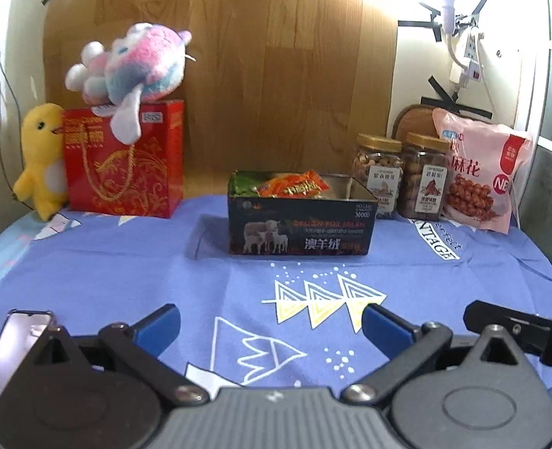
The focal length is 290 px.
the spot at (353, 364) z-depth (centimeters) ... 23.5
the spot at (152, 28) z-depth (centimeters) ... 35.0
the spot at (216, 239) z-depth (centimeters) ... 40.6
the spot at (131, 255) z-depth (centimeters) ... 35.3
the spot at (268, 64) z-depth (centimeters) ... 47.4
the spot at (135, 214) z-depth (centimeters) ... 45.9
